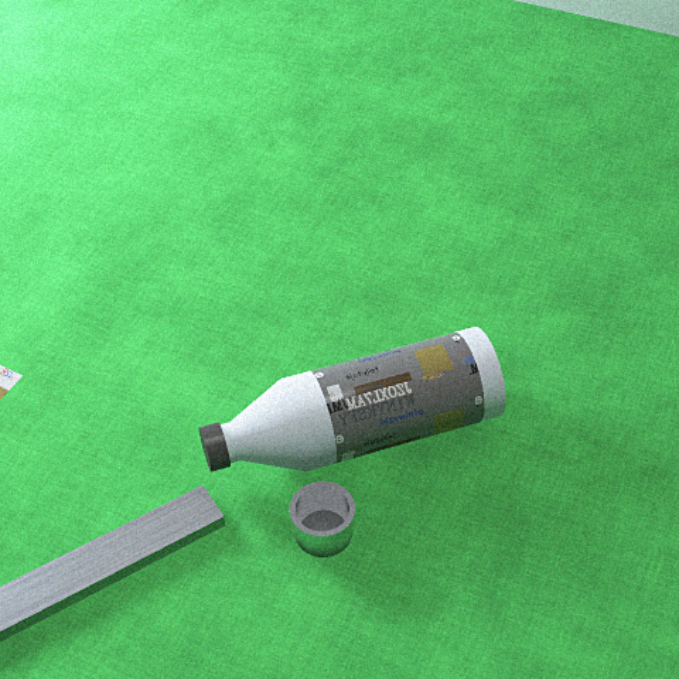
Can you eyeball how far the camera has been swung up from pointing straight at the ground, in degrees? Roughly 41°.
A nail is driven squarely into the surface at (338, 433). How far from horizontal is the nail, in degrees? Roughly 29°.
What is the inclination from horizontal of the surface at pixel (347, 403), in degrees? Roughly 30°.
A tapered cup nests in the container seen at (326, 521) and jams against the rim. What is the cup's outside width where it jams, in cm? Roughly 3cm.
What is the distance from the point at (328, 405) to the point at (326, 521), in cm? Roughly 8cm.
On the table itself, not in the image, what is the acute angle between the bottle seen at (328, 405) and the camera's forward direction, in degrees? Roughly 73°.
